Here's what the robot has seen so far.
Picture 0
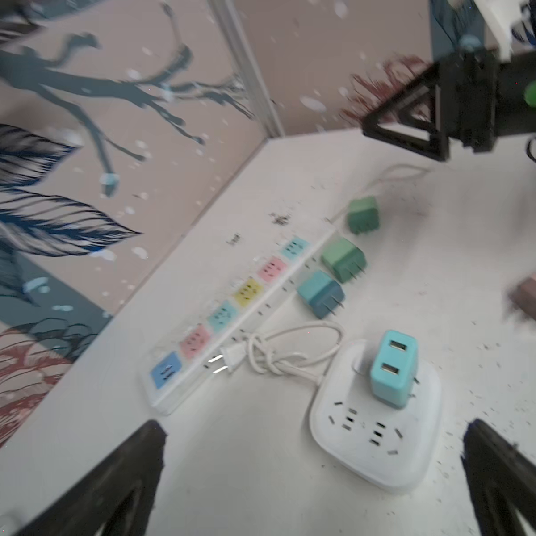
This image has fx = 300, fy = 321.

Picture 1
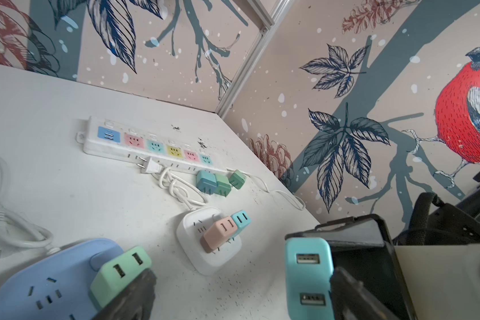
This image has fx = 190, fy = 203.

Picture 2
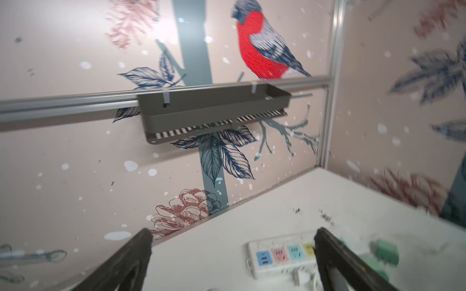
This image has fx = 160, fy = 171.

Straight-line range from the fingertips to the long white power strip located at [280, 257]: 40.5 cm.
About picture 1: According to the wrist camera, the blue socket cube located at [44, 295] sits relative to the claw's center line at 8.0 cm down.
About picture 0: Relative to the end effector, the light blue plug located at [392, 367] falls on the right.
